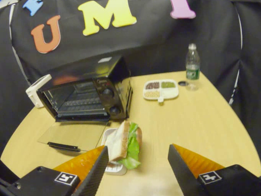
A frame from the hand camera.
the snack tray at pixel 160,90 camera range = 54 cm.
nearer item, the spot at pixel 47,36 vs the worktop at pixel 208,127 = The worktop at pixel 208,127.
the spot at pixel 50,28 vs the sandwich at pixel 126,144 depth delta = 40 cm.
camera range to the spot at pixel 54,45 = 73 cm.
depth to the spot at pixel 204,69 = 72 cm.
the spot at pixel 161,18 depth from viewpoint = 58 cm.
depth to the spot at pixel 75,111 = 51 cm.
